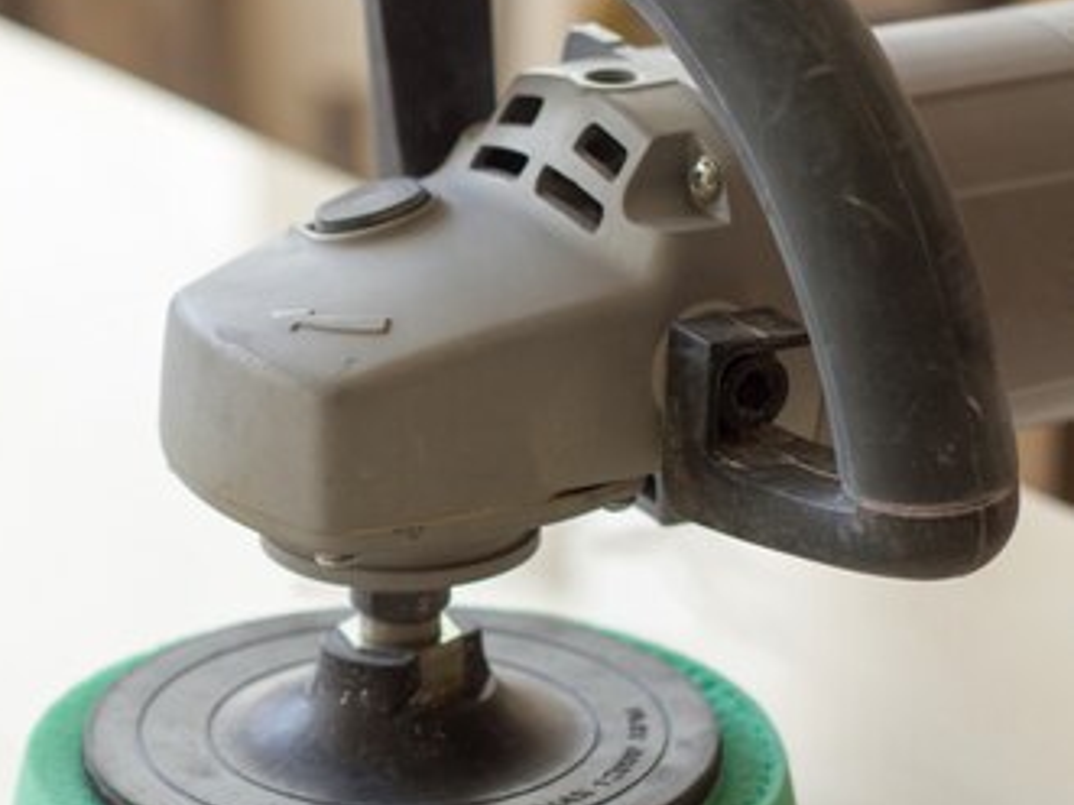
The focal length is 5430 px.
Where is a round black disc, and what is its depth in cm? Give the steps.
Pixel: (403, 764)
Opposite edges: (85, 757), (715, 757)
Span in the image = 715 - 85 = 630 px
Physical span ≈ 12.6 cm
Depth = focal length × physical span / span in the image = 5430 × 12.6 / 630 = 108.6 cm
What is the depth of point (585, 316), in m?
1.018
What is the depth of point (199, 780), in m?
1.091
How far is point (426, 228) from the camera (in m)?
1.042
